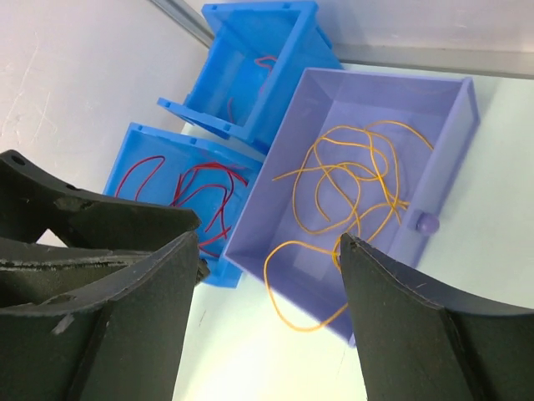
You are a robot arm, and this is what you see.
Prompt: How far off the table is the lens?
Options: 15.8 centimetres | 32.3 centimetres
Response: 32.3 centimetres

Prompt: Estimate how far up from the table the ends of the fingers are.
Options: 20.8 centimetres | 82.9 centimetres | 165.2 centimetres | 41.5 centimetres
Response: 20.8 centimetres

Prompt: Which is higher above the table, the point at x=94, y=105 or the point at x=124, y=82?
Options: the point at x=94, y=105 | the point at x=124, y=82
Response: the point at x=94, y=105

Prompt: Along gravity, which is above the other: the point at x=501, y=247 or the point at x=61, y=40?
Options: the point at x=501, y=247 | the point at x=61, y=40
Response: the point at x=61, y=40

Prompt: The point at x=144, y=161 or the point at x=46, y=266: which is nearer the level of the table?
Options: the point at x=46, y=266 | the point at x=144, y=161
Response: the point at x=144, y=161

